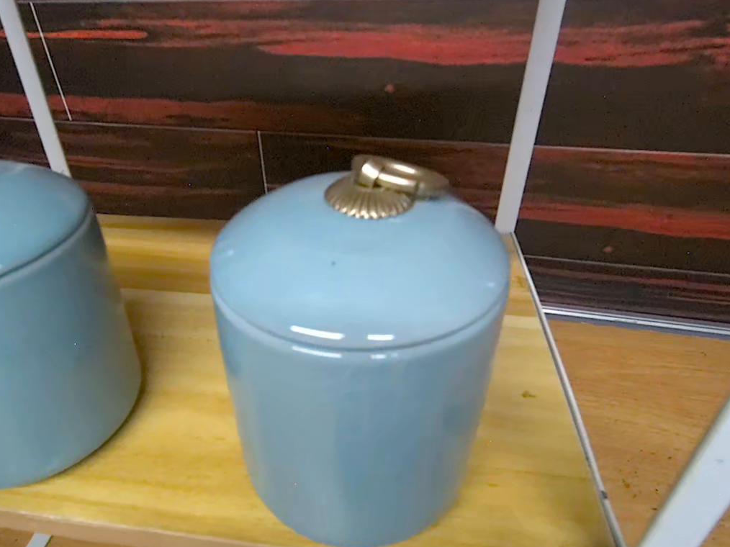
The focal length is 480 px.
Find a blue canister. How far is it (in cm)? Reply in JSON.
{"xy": [359, 265], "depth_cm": 10.4}
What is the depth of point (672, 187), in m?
0.430
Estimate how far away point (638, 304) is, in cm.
50.2
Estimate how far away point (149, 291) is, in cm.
25.1
